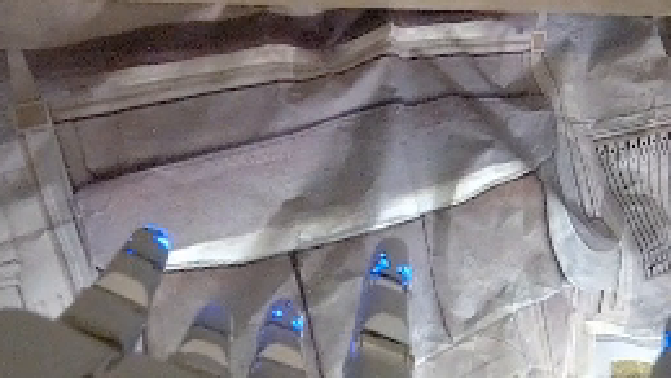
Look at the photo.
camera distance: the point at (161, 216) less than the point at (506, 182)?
yes
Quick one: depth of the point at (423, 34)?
0.682 metres
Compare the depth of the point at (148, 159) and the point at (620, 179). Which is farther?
the point at (620, 179)
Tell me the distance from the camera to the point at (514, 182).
0.701 metres
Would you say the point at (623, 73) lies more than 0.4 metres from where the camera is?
yes
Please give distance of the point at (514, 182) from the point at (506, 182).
0.010 metres
